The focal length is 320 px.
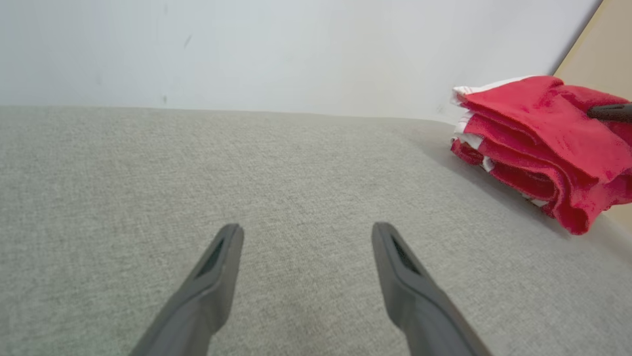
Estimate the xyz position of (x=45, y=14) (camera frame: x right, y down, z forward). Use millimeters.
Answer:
(-324, -197, 373)

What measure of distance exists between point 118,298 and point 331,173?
0.160 m

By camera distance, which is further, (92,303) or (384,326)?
(384,326)

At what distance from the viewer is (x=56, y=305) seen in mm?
95

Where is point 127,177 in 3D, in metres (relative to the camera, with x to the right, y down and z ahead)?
(-0.098, 0.000, 0.163)

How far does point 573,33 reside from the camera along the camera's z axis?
1144 mm

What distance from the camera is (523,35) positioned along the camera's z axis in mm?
984

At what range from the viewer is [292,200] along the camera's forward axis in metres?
0.189

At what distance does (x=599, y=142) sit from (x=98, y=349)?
36.3 centimetres

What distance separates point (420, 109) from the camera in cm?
90.2

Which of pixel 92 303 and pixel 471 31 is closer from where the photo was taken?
pixel 92 303

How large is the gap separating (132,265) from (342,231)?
0.105m

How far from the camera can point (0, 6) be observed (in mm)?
345

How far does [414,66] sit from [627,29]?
0.761 metres

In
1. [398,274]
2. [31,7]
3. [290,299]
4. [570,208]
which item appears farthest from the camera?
[31,7]

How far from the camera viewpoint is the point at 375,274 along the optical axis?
15.6cm

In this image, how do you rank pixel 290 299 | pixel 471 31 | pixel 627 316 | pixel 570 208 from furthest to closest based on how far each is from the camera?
1. pixel 471 31
2. pixel 570 208
3. pixel 627 316
4. pixel 290 299

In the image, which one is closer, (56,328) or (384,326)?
(56,328)

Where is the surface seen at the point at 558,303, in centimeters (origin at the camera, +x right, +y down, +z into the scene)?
(14.7, 7.6, 18.8)

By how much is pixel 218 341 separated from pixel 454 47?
920 millimetres

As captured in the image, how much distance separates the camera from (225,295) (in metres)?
0.079

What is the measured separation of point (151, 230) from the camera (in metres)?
0.136

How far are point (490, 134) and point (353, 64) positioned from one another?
0.451 meters
